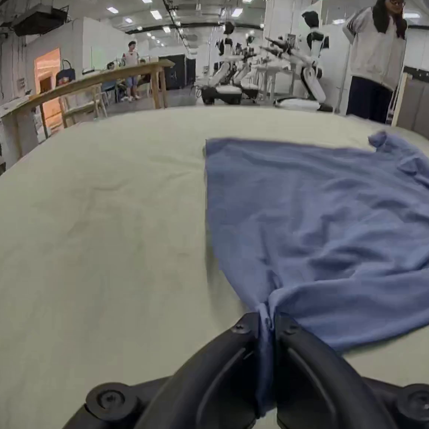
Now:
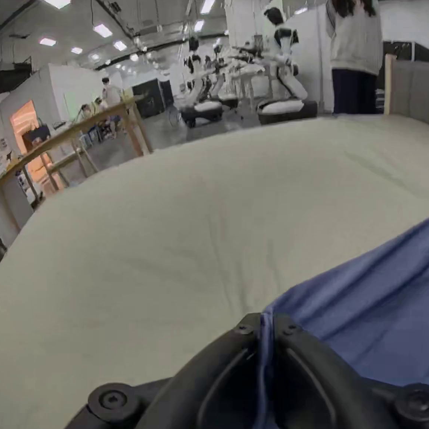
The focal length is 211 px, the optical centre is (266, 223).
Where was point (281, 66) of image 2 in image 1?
[306, 67]
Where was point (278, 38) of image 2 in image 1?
[309, 40]
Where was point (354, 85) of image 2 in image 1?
[369, 96]
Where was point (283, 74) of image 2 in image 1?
[307, 74]
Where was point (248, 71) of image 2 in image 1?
[275, 66]
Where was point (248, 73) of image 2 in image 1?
[274, 67]
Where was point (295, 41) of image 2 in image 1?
[325, 46]
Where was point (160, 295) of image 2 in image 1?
[173, 176]
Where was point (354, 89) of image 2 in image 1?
[368, 99]
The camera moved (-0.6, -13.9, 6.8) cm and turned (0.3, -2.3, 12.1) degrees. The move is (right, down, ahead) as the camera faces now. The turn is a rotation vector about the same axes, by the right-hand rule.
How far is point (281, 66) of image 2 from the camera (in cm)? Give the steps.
In image 1: (306, 67)
Lens distortion: too large to triangulate
Depth ~ 195.6 cm
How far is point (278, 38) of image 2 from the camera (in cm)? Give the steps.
In image 1: (309, 40)
Lens distortion: too large to triangulate
Depth ~ 169.4 cm
